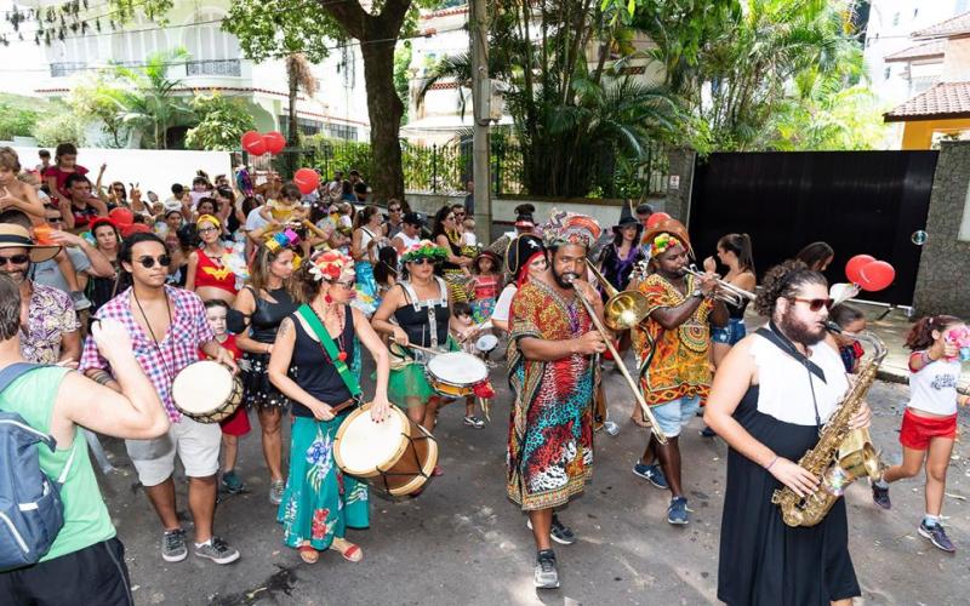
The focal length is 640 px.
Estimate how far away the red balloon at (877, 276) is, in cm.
517.2
